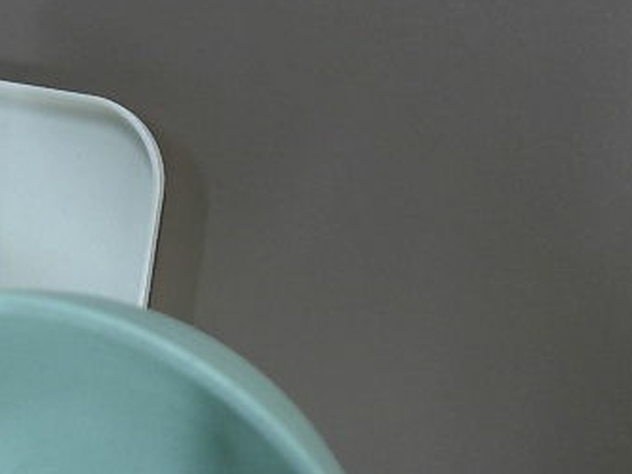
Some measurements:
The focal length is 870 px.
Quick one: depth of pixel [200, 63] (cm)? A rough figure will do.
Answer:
35 cm.
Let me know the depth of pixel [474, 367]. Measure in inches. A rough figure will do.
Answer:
Roughly 13 in.
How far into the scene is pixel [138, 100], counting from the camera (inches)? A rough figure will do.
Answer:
The camera is 14 in from pixel [138, 100].
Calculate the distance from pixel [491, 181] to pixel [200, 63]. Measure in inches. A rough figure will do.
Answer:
Roughly 5 in.
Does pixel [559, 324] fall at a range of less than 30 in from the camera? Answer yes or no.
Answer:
Yes
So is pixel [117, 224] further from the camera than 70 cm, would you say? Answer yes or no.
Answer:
No
